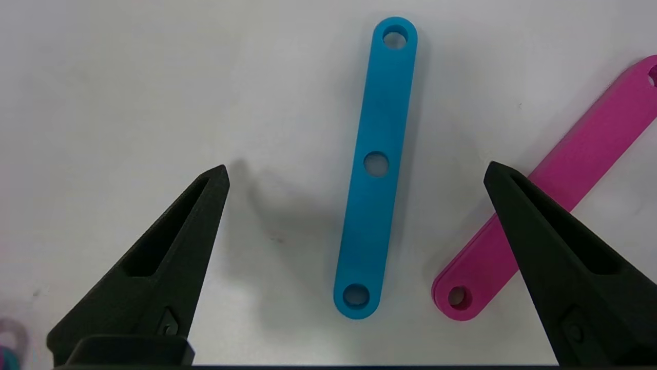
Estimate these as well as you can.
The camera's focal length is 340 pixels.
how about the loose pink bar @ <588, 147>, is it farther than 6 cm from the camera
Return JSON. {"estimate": true}
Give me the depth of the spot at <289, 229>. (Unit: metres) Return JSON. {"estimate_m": 0.137}
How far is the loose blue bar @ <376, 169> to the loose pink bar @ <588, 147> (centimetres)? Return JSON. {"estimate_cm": 8.0}
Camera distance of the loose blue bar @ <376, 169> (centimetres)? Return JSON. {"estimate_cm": 13.3}
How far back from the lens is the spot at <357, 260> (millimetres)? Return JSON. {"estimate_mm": 126}
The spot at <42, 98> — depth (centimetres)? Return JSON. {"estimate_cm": 14.5}
